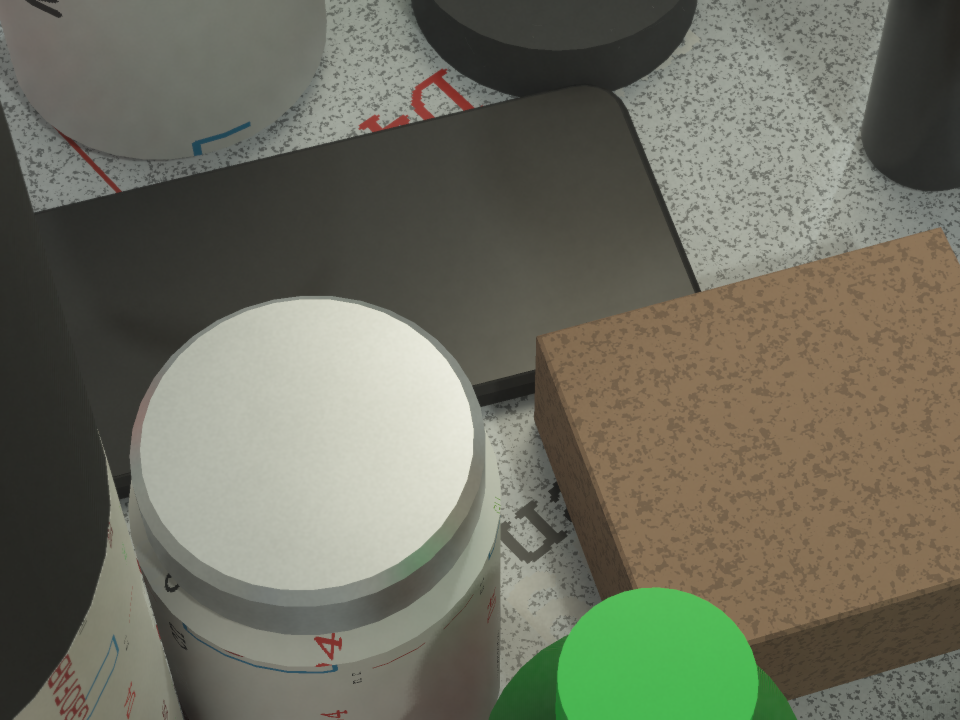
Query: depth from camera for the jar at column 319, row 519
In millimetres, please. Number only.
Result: 389
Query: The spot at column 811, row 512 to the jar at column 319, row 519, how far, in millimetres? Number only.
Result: 118
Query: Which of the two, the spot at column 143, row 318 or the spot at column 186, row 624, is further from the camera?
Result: spot at column 143, row 318
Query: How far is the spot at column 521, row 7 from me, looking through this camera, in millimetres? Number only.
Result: 552
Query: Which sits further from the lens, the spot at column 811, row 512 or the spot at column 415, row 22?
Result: spot at column 415, row 22
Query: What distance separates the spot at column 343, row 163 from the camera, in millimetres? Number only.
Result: 542
